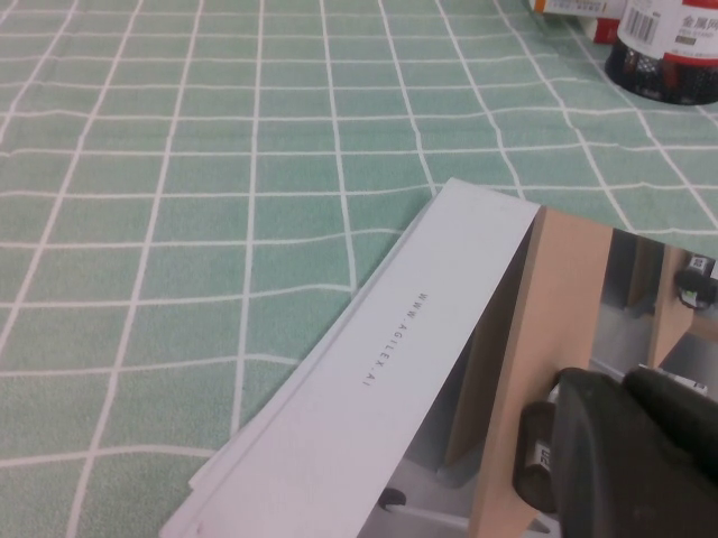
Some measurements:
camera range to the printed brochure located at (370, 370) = 269mm
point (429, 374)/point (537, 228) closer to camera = point (429, 374)
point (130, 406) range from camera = 259mm
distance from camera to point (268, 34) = 514mm
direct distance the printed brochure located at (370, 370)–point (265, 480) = 61mm
